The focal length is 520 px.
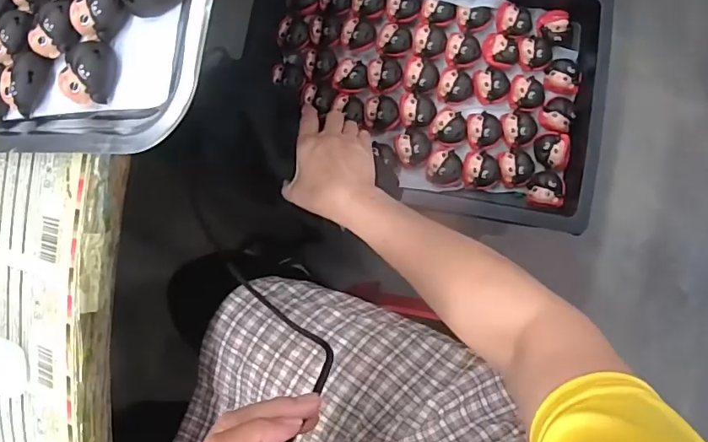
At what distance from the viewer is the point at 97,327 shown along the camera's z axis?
1.114 ft

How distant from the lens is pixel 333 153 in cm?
52.4

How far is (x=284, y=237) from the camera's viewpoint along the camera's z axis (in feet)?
3.72

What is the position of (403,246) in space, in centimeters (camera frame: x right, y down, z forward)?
(4.2, 2.1, 43.7)

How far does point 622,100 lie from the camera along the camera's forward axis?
0.97m

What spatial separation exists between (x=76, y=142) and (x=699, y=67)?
1.17m

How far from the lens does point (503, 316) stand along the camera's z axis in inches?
14.16

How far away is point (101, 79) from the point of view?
300 millimetres

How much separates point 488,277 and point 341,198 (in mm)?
175

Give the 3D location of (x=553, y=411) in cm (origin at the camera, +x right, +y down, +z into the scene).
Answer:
(11.0, 10.5, 26.2)

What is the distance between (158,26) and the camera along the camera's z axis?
11.99 inches

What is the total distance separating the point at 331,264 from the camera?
111.8 cm

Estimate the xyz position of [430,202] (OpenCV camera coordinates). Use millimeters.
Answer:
(101, -25, 685)

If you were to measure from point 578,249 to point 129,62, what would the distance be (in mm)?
881

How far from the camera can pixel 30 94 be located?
309 millimetres
